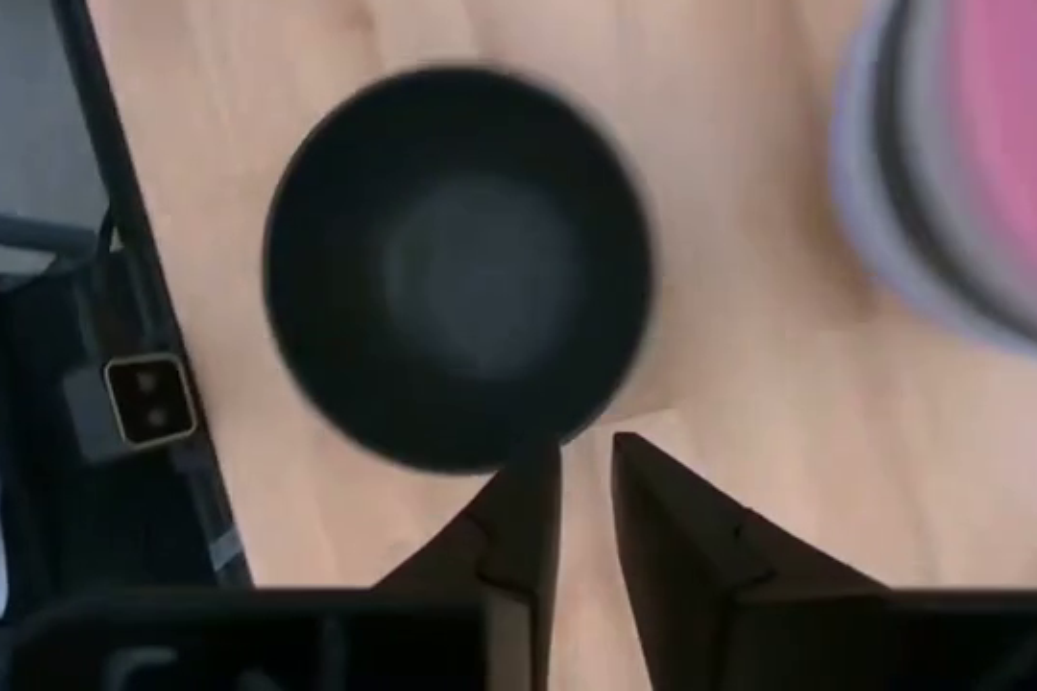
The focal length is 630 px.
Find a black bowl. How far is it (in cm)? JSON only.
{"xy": [456, 269], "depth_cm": 28.1}
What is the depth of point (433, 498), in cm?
31.0
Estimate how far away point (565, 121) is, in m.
0.22
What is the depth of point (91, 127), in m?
0.33
